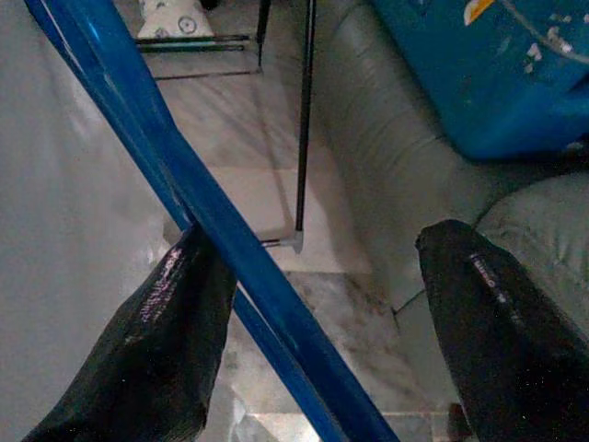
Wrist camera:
**How much is the distance from pixel x=479, y=388 to pixel x=193, y=206 (centimetres)?**
About 6.6 cm.

**Is the camera more than 3 cm away from pixel x=479, y=388?**
yes

**Please verify whether the lens is less than 60 cm from pixel x=317, y=198.**
no

**Looking at this photo, is pixel x=559, y=35 or pixel x=312, y=235 farther from where the picture was taken?**
I think pixel x=312, y=235.

**Tell me how much more distant pixel x=553, y=251 is than pixel x=193, y=206. Measure in centimetres.**
Just about 27.8 cm.

**How distant is pixel x=327, y=216 from pixel x=317, y=198 (centimetres)?**
I get 5.5 cm.

**Could you tell me how far apart pixel x=553, y=251 and pixel x=559, y=35 really are (centimetres)?**
Roughly 20.4 cm in a straight line.

**Range to pixel x=327, y=216 (centimetres)?**
The depth is 91.0 cm.

